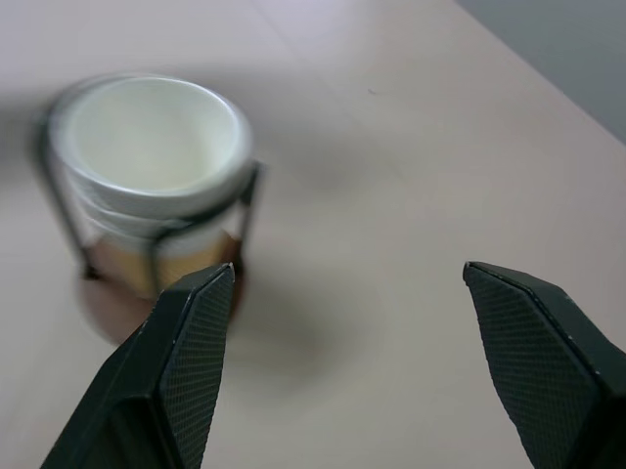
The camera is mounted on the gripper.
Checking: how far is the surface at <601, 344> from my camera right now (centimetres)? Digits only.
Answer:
6.4
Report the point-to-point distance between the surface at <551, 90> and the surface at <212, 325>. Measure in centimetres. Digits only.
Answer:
68.6
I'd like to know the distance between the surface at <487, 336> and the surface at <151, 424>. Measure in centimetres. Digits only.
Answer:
7.5
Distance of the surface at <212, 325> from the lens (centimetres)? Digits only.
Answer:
8.4
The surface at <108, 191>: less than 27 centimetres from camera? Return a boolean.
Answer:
true
